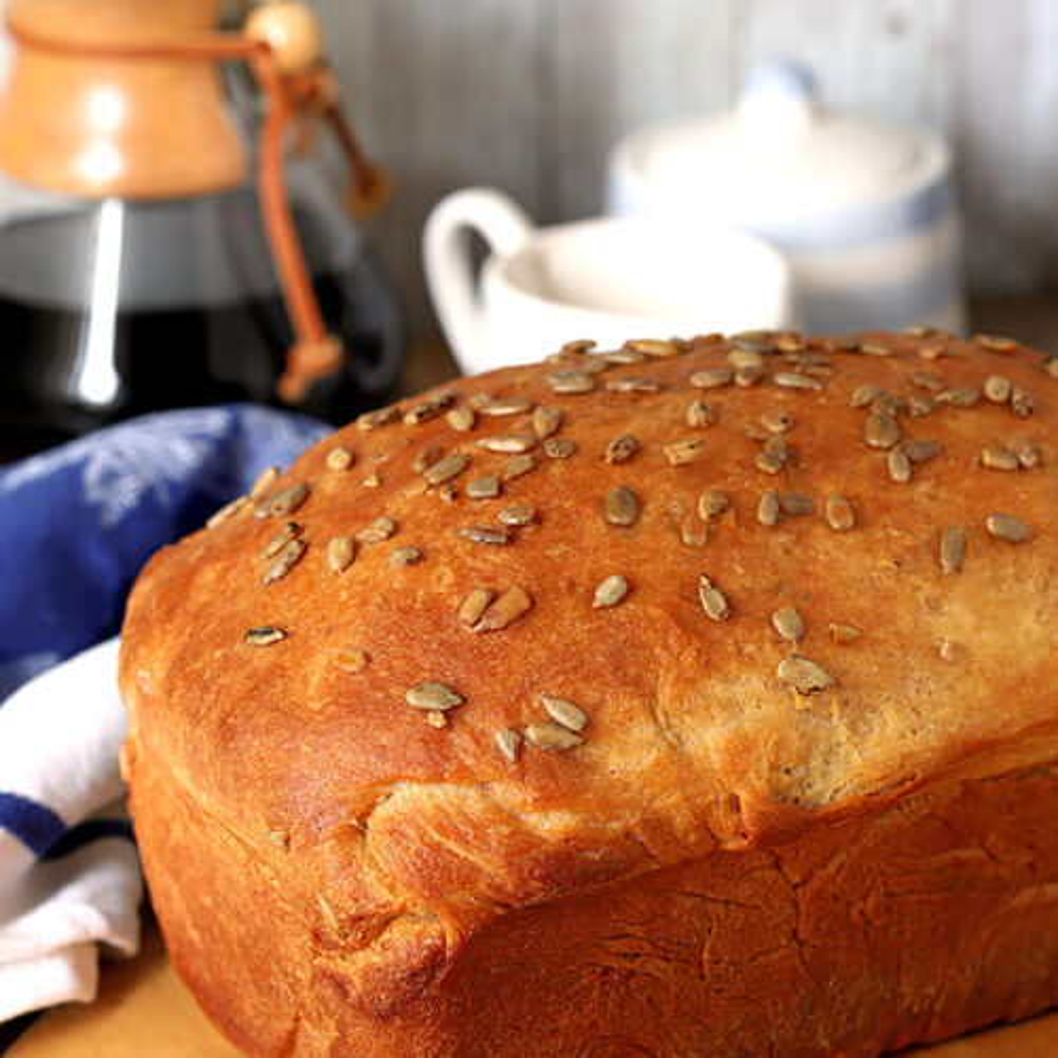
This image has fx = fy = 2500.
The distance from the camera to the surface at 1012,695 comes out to 0.580 m.
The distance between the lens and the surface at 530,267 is 0.757 m.
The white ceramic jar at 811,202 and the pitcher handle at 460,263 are 0.119 m apart.
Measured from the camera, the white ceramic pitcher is 0.766 m away.
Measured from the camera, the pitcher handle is 0.827 m away.
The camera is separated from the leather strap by 0.783 m.
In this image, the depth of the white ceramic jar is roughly 0.792 m.
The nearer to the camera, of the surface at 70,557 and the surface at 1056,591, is the surface at 1056,591.
